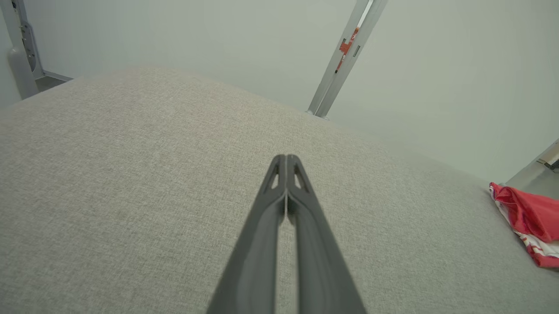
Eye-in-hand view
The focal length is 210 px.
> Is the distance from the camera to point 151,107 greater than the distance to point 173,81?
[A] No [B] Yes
[A]
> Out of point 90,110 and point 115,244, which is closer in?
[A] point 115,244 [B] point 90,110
[A]
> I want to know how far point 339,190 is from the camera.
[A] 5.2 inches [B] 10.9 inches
[B]
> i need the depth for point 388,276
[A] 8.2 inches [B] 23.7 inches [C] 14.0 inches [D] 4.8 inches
[A]
